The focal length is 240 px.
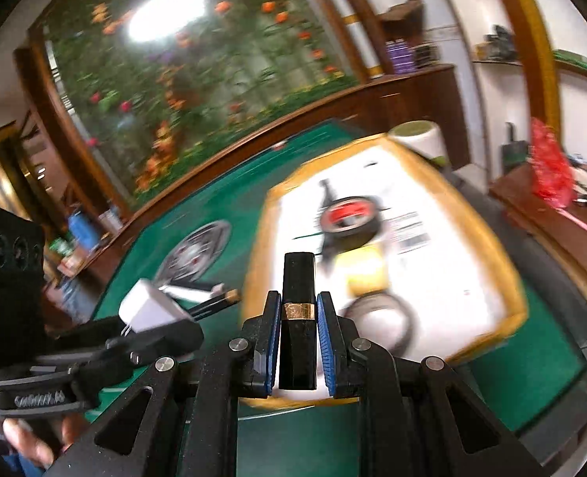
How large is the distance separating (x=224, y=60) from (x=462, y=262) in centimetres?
150.3

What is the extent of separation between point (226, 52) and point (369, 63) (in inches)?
34.62

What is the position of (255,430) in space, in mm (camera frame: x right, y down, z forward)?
(-30, 150, 145)

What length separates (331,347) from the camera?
0.079 metres

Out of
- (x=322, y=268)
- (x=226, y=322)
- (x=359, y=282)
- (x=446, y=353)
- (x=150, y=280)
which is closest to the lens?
(x=446, y=353)

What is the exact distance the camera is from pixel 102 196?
1.382m

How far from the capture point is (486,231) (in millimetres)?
126

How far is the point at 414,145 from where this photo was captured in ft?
3.223

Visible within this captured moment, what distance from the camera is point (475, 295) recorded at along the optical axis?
0.134 m

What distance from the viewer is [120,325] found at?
129 millimetres

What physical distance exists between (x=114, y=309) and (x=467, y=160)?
2.006 m

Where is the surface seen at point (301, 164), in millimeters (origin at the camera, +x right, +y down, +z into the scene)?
(17, -160, 508)

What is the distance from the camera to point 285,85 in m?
1.239

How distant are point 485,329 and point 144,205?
1783mm

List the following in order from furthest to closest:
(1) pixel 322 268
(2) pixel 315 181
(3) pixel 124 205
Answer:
1. (3) pixel 124 205
2. (2) pixel 315 181
3. (1) pixel 322 268

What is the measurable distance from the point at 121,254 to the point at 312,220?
5.594 ft

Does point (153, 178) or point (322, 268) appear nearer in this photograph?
point (322, 268)

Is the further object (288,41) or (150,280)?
(288,41)

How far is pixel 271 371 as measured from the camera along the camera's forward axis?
0.071 meters

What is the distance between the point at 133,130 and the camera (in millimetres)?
1190

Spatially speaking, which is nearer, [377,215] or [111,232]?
[377,215]

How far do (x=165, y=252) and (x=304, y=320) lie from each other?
50.4cm

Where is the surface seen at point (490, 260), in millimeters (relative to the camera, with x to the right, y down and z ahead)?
(131, 14, 122)
